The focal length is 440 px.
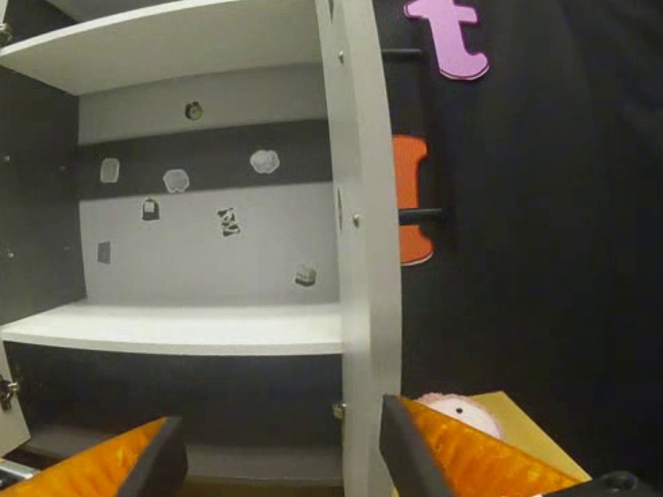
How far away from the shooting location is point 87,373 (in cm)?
68.7

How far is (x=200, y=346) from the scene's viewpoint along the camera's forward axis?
0.461 meters

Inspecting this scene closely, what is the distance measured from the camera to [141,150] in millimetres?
738

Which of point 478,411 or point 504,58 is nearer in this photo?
point 478,411

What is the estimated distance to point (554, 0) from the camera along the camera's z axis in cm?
88.8

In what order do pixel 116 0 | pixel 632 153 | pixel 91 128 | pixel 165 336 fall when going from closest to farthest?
pixel 165 336
pixel 116 0
pixel 91 128
pixel 632 153

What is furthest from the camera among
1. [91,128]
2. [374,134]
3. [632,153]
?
[632,153]

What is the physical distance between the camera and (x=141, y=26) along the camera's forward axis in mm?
461

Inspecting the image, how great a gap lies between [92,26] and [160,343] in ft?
1.561

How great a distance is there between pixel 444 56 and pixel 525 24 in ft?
0.929

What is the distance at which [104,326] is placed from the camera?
1.781 ft

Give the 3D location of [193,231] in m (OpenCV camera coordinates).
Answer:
(-0.252, -0.034, 0.762)

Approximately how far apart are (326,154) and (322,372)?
444mm

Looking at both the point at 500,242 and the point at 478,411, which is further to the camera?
the point at 500,242

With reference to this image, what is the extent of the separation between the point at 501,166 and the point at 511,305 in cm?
35.5

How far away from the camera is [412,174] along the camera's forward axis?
34.75 inches

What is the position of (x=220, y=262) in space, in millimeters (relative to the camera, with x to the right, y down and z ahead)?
(-202, 31, 770)

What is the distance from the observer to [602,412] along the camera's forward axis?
3.126ft

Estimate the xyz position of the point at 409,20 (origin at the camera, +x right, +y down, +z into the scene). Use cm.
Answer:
(20.1, -59.2, 86.7)

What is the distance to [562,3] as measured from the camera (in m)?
0.888

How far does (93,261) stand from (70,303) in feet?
0.359

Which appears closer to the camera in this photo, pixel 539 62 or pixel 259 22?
pixel 259 22

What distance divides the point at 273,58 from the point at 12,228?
53.3cm
